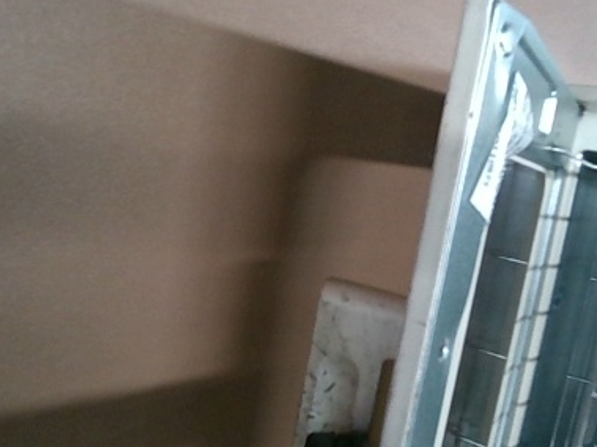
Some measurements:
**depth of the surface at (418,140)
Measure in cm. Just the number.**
25.6

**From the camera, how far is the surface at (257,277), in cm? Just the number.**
21.3

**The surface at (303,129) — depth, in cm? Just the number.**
21.4

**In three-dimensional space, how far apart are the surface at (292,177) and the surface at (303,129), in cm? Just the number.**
1.7

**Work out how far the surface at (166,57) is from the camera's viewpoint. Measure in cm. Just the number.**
17.6

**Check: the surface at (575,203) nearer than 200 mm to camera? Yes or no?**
no

